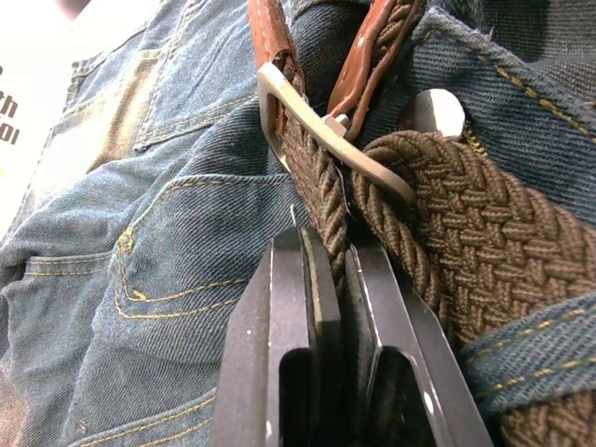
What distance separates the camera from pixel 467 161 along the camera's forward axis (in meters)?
0.07

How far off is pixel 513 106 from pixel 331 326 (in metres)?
0.06

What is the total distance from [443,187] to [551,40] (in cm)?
5.6

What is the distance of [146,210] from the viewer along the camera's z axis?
4.76 inches

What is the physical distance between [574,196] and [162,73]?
0.23m

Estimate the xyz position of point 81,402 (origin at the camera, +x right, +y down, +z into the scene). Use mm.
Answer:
(-68, 57, 115)

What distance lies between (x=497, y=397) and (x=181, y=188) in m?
0.09

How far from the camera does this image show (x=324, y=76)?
0.364ft

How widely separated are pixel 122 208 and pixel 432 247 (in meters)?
0.14

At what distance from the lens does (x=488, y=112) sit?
8.5cm

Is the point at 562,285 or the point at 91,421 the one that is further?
the point at 91,421

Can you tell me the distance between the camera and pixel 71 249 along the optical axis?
0.545 feet

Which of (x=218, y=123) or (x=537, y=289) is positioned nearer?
(x=537, y=289)

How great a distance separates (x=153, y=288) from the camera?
0.10 metres

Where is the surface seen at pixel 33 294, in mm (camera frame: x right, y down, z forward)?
(-121, 34, 168)

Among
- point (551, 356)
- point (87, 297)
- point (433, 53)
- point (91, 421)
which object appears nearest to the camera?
point (551, 356)

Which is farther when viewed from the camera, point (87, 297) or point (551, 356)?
point (87, 297)

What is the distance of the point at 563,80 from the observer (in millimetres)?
82

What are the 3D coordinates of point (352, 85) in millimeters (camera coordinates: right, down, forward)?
(14, -33, 89)

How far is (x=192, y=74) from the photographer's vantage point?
205 millimetres

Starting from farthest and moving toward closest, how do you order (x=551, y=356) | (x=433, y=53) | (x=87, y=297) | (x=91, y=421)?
(x=87, y=297)
(x=91, y=421)
(x=433, y=53)
(x=551, y=356)

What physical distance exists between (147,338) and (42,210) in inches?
4.70

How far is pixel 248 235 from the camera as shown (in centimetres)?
10.2
